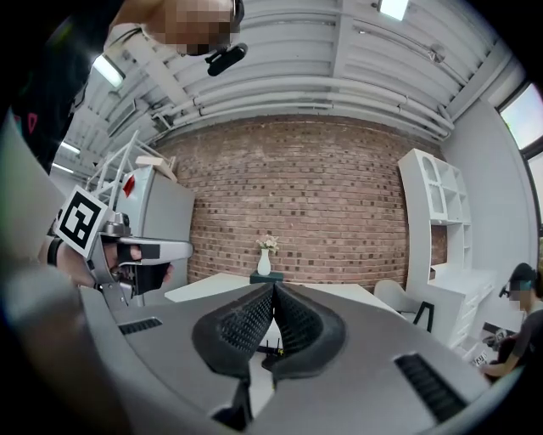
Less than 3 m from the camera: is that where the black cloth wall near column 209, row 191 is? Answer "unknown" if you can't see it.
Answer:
unknown
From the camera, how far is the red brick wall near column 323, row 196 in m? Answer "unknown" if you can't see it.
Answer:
roughly 1.14 m
